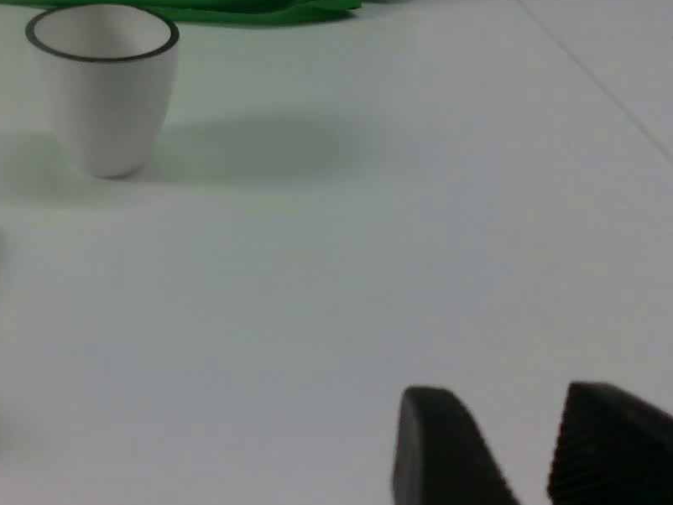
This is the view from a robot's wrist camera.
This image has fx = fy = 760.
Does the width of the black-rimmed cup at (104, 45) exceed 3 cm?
yes
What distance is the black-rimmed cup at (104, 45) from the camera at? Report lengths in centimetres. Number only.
42.7
